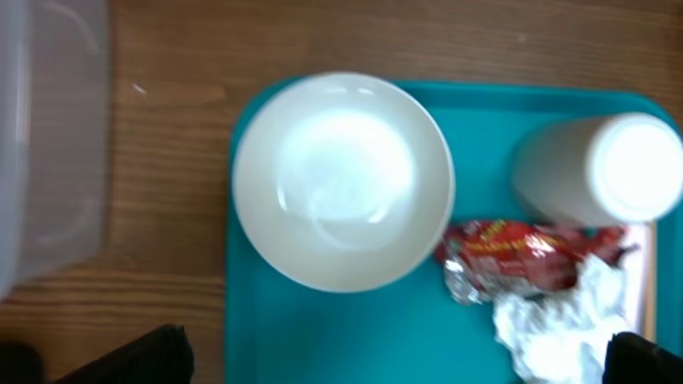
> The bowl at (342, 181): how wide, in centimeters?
Approximately 11.9 cm.
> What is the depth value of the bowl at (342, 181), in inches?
10.7 in or so.
